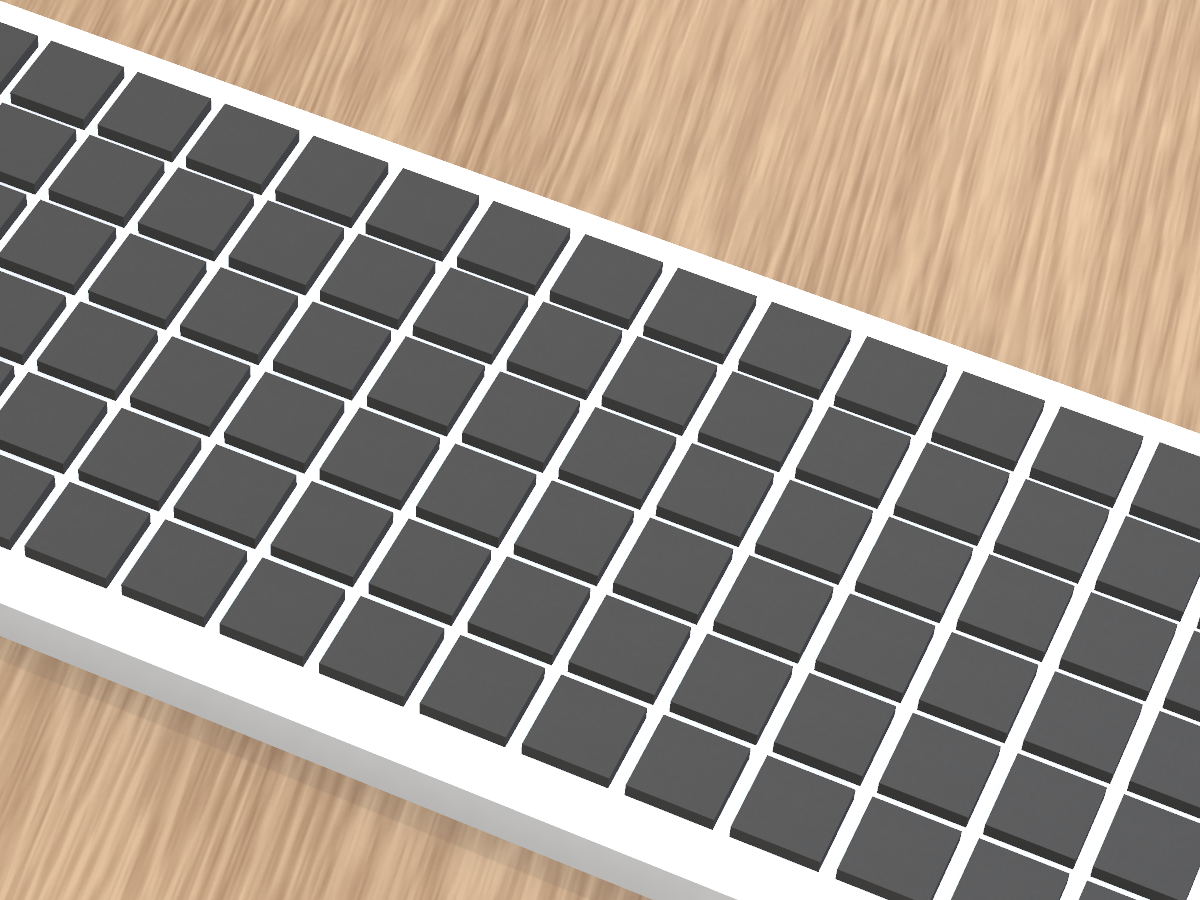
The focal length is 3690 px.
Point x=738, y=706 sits 24.7 inches from the camera.
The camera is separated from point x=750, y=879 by 23.9 inches.
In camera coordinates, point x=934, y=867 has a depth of 23.9 inches.
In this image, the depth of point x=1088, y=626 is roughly 25.2 inches.
